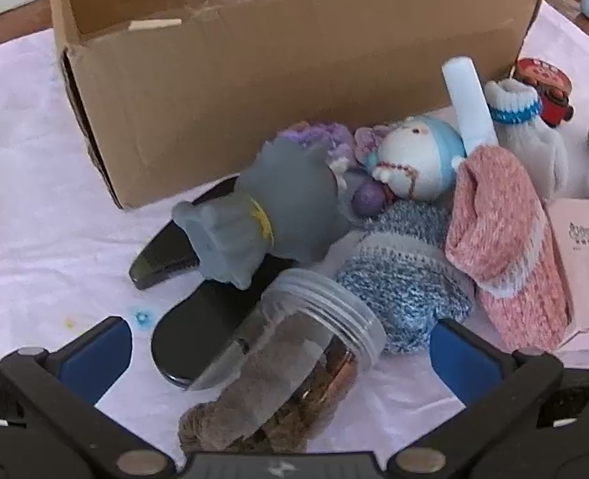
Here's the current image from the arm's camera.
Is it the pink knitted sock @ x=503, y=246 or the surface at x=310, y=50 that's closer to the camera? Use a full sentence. Of the surface at x=310, y=50 and the pink knitted sock @ x=503, y=246, the one nearer the lens is the pink knitted sock @ x=503, y=246.
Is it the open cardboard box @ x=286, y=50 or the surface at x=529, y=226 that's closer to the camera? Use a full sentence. Of the surface at x=529, y=226 and the open cardboard box @ x=286, y=50, the one nearer the lens is the surface at x=529, y=226.
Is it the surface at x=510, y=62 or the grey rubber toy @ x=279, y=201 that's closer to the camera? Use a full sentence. Of the grey rubber toy @ x=279, y=201 and the surface at x=510, y=62, the one nearer the lens is the grey rubber toy @ x=279, y=201.
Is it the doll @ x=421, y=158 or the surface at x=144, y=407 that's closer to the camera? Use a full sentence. Of the surface at x=144, y=407 and the doll @ x=421, y=158, the one nearer the lens is the surface at x=144, y=407.
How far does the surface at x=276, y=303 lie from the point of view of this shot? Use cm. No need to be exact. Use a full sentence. The z-distance from the camera to the surface at x=276, y=303 is 17 cm.
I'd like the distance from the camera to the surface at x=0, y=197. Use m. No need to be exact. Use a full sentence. The camera sees the surface at x=0, y=197 at a depth of 0.25 m.
